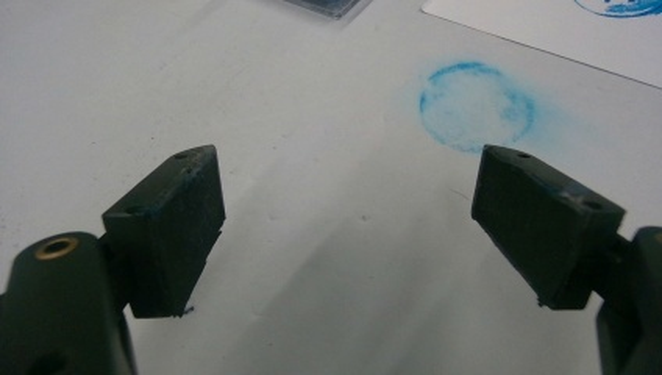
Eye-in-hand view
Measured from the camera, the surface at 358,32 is 178 millimeters away.
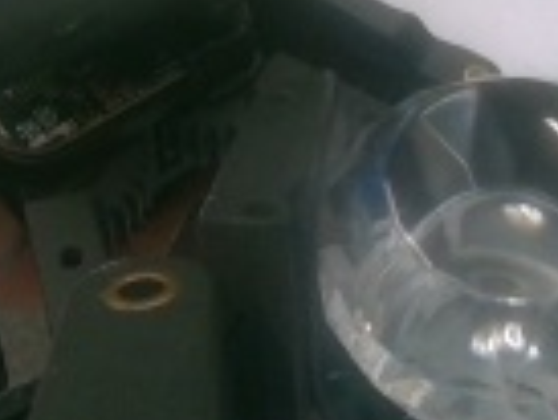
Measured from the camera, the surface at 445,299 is 75 millimeters away.
